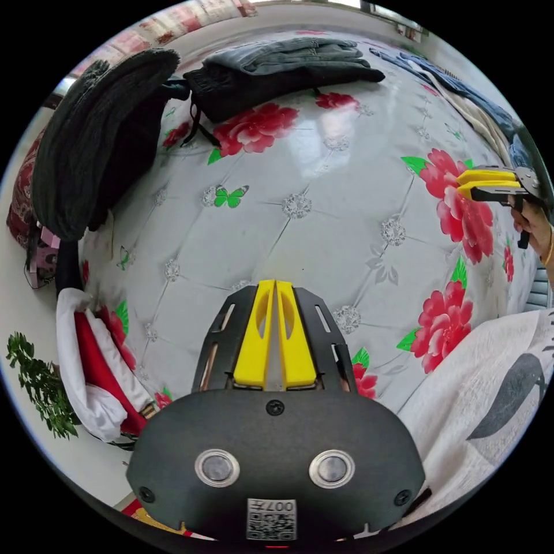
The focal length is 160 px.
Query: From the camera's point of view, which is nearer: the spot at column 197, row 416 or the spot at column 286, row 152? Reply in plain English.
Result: The spot at column 197, row 416 is the nearer one.
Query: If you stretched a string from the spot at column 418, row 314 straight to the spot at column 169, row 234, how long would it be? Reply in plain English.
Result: Close to 315 millimetres.
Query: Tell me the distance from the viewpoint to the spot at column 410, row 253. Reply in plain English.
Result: I'd estimate 136 millimetres.
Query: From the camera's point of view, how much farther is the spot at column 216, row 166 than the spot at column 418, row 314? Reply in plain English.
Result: Depth difference is 37 millimetres.
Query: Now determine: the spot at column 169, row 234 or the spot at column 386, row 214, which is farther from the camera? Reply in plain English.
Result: The spot at column 169, row 234 is further.
